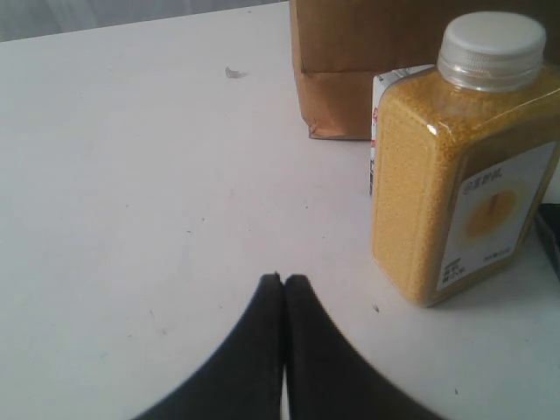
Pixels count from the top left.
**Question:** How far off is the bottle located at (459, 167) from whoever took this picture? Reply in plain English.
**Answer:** Close to 16 centimeters.

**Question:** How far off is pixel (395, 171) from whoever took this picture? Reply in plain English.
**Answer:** Close to 19 centimeters.

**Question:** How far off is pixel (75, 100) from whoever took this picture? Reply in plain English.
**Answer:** Close to 46 centimeters.

